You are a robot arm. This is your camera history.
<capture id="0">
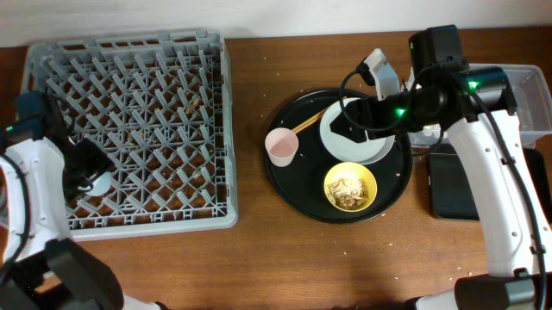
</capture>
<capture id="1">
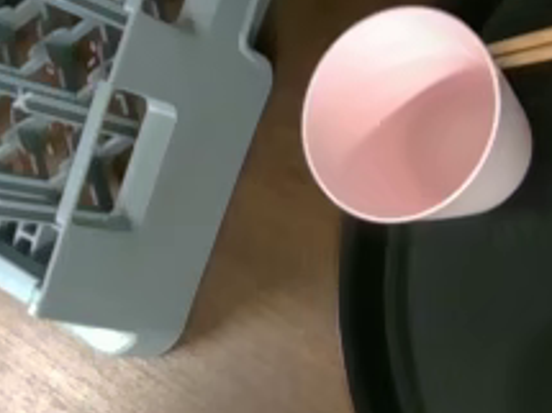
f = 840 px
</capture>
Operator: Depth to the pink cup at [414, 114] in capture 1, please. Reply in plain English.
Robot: It's roughly 0.329 m from the lens.
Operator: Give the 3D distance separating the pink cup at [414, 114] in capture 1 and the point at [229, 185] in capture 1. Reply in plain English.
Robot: approx 0.130 m
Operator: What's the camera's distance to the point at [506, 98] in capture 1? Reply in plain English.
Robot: The depth is 0.281 m.
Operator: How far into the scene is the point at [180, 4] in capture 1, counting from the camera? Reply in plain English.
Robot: 0.386 m, roughly.
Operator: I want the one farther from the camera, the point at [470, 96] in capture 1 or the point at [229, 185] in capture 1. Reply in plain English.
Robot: It's the point at [229, 185] in capture 1.
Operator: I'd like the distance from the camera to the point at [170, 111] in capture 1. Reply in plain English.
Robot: It's 0.386 m away.
